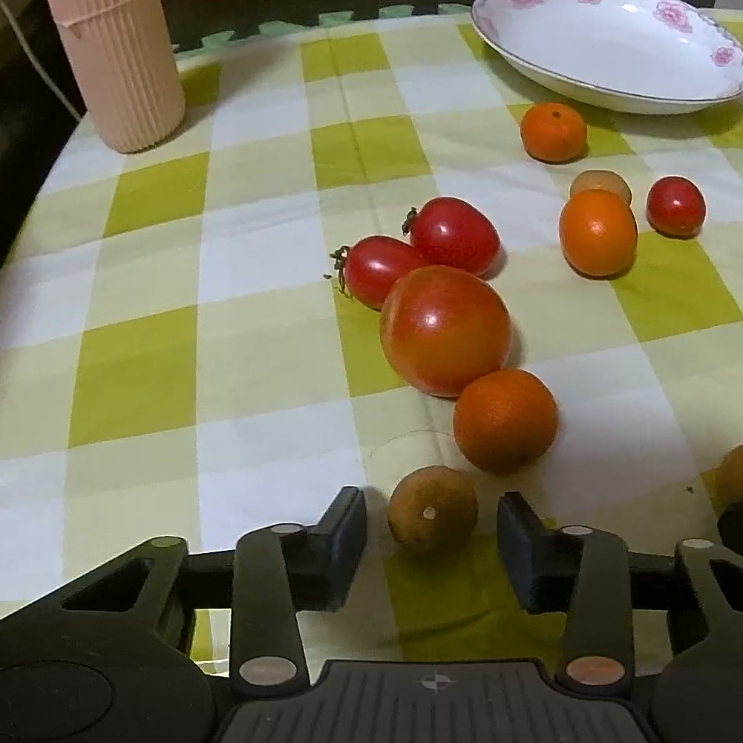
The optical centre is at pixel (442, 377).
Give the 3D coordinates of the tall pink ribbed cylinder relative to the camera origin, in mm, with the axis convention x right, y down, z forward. (-166, -175, 205)
